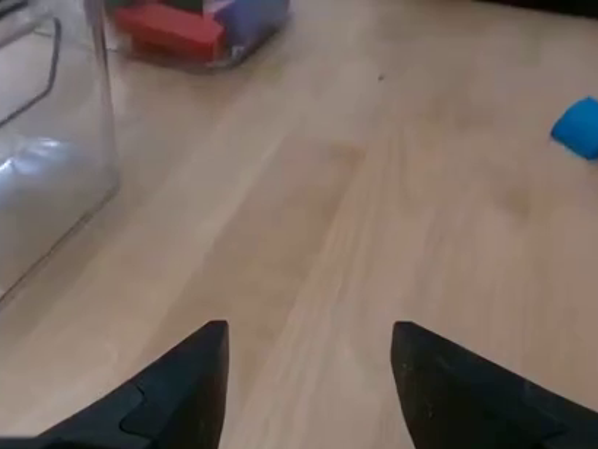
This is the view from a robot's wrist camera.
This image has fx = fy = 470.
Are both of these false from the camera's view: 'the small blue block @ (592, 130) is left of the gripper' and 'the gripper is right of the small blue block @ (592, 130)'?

yes

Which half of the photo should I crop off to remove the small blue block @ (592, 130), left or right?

right

